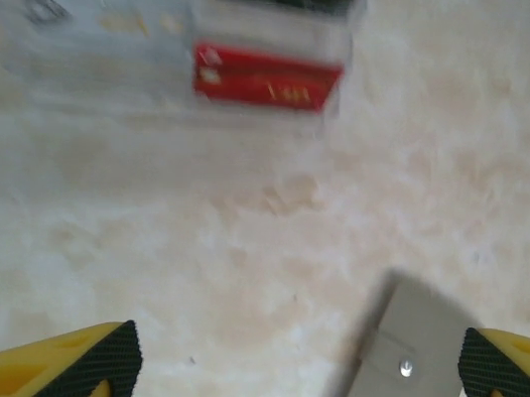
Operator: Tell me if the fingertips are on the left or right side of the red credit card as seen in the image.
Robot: right
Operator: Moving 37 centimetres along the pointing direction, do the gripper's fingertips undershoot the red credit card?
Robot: no
